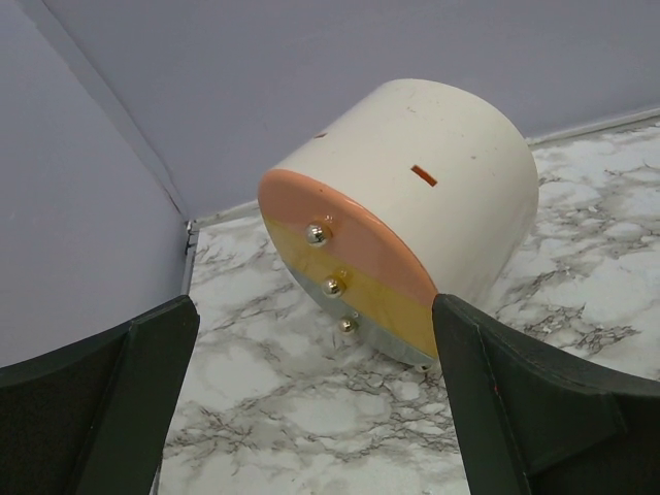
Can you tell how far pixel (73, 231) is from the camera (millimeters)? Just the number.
454

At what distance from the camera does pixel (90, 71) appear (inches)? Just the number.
20.8

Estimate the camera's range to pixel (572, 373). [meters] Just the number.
0.074

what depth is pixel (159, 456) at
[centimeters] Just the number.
11.6

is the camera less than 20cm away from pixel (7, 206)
No.

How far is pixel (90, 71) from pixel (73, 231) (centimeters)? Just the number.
22.8

